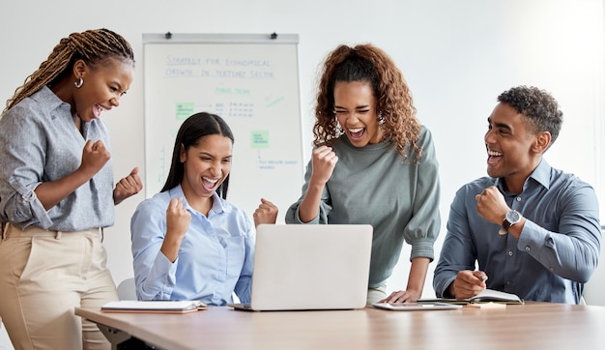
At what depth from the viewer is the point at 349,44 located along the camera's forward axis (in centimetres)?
438

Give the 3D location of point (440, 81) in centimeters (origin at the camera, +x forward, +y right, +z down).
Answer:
(448, 79, -53)

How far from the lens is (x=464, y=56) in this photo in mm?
4512

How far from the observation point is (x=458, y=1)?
453 centimetres

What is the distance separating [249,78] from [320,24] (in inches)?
21.0

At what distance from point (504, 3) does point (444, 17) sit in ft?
1.29

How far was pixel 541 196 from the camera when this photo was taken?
8.59ft

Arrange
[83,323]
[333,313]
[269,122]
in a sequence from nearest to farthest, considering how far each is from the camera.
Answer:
[333,313]
[83,323]
[269,122]

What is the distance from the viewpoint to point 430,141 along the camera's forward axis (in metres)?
2.57

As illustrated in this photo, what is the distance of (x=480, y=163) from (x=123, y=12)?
7.05ft

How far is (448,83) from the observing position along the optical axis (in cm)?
448

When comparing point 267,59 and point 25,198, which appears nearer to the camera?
point 25,198

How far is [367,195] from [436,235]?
25 centimetres

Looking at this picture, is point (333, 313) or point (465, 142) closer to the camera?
point (333, 313)

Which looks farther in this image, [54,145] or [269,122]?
[269,122]

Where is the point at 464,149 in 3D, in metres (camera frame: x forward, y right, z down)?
(4.48, 0.92, -0.15)

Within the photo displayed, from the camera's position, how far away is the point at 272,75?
415 centimetres

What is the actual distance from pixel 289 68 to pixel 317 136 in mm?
1494

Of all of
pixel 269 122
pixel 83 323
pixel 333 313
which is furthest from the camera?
pixel 269 122

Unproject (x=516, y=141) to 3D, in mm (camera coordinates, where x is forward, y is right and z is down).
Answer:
(2680, 731, -114)

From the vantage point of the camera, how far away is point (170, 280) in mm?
2236

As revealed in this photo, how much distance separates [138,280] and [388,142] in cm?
91

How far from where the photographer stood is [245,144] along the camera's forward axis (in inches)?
161
